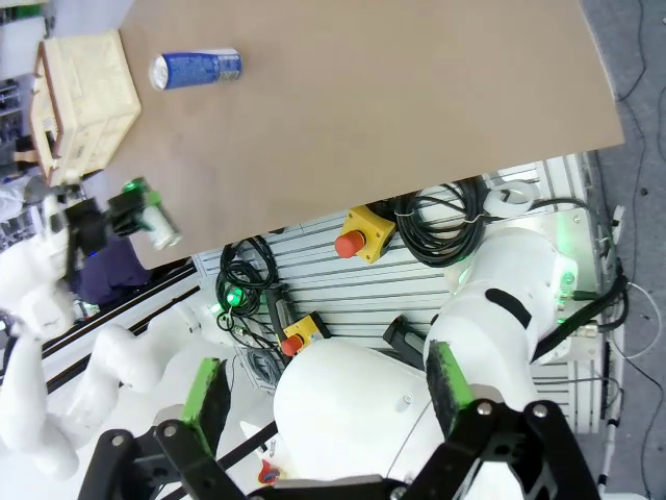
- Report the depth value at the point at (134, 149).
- 0.837 metres
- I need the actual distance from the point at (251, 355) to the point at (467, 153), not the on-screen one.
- 0.906 metres
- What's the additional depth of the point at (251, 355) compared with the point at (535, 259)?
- 0.651 metres
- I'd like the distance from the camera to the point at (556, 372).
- 0.528 metres
